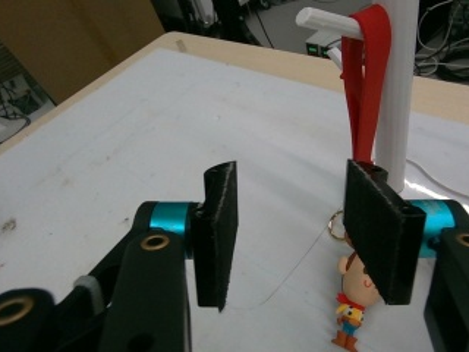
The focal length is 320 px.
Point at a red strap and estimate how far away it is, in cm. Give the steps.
Position in the image: (361, 82)
Edges: (345, 83), (383, 83)
Size in pixels = 383 - 345 = 38 px
Physical size ≈ 1.9 cm
Depth = focal length * physical size / size in pixels = 320 * 1.9 / 38 = 16.0 cm
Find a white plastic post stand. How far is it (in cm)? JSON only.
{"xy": [314, 18], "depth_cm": 12.1}
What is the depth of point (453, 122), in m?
0.278
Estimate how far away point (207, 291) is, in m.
0.079
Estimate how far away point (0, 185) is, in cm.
41.3
